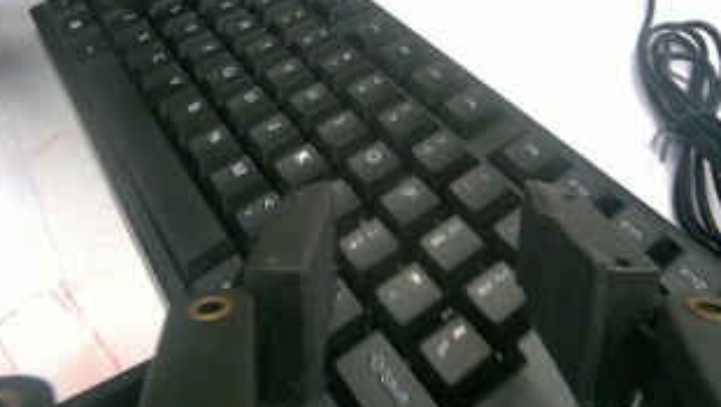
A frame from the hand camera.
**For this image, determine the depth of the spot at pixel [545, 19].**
23.3 cm, roughly.

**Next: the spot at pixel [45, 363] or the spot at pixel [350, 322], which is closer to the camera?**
The closer one is the spot at pixel [350, 322].

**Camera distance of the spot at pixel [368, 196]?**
The camera is 15.6 cm from the spot at pixel [368, 196].

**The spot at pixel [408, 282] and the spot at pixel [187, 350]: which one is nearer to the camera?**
It looks like the spot at pixel [187, 350] is nearer.

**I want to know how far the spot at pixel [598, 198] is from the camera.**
It's roughly 14.3 cm from the lens.

